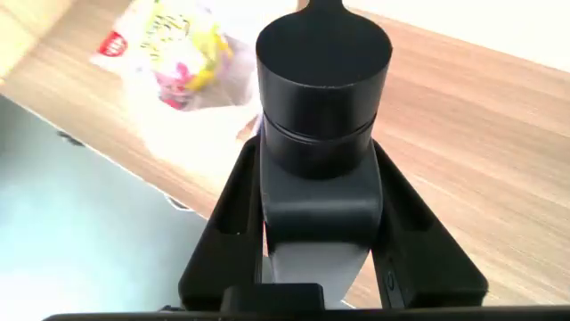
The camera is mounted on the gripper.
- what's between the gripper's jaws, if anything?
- there's a smooth dark object with a rounded, cylinder-like part between the jaws, but it's not clear what it is.
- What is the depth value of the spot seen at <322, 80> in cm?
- 5.9 centimetres
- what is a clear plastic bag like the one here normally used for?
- holding or packaging things
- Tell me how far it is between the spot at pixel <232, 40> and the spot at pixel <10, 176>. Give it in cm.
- 129.1 centimetres
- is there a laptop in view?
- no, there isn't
